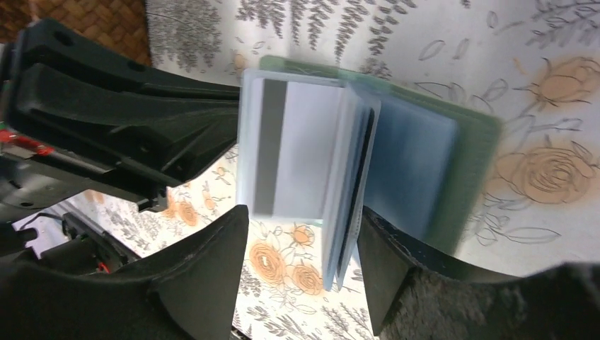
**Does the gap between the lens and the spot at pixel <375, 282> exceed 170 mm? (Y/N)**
N

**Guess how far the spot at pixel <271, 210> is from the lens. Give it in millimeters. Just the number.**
193

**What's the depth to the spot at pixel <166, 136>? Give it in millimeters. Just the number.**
182

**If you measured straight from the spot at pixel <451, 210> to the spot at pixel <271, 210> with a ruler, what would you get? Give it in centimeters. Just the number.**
10.4

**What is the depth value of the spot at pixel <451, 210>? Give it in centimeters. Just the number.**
16.2

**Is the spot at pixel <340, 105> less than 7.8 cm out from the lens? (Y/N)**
N

